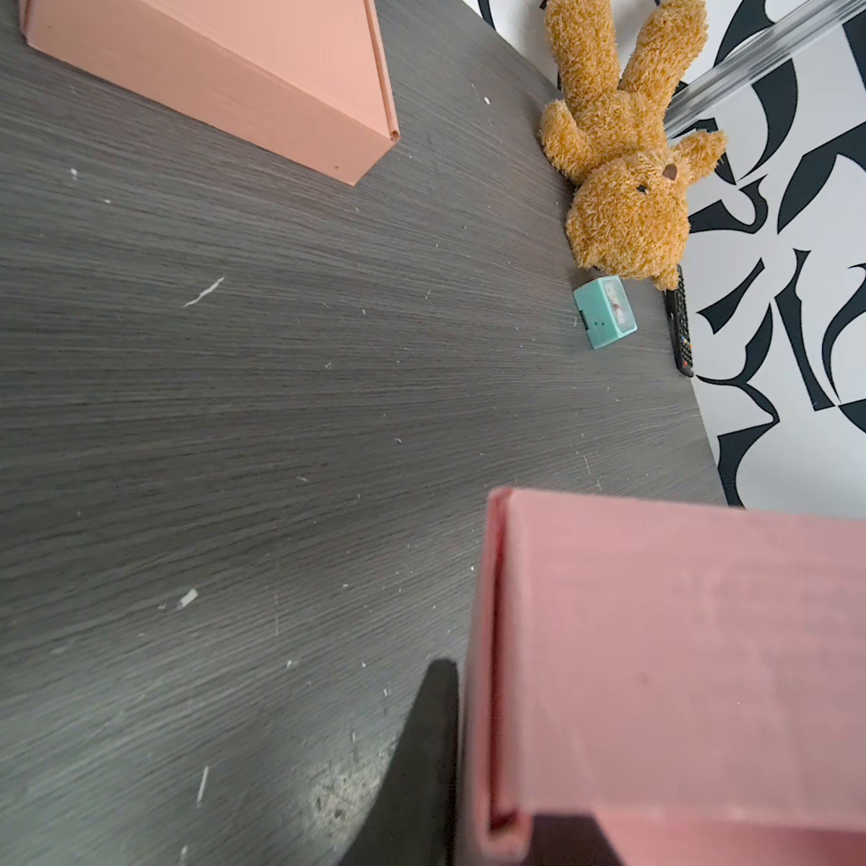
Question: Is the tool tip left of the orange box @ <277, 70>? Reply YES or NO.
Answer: NO

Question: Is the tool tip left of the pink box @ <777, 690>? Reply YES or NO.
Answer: YES

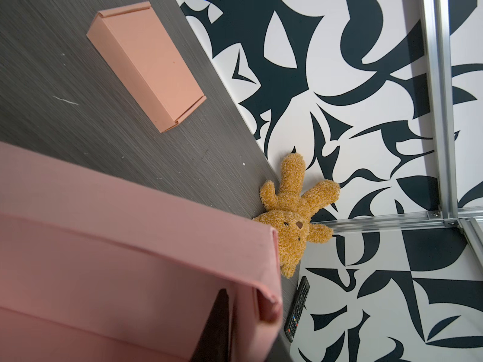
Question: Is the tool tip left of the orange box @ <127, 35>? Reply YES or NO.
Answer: NO

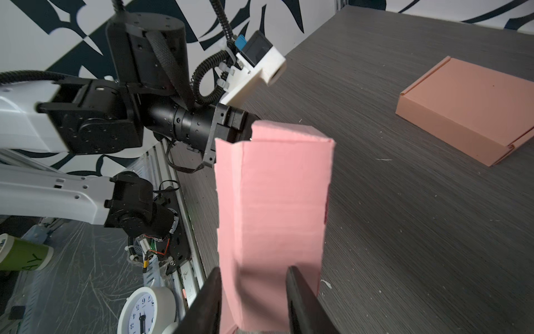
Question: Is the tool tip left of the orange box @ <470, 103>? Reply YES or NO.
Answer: YES

